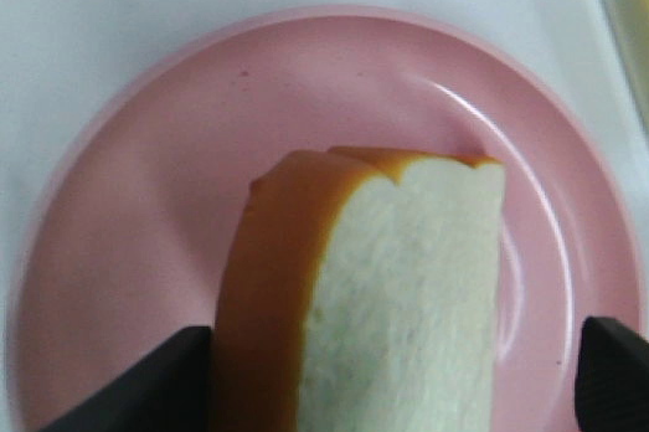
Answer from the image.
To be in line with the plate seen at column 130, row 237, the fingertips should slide 3.1 inches left.
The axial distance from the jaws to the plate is 2.7 inches.
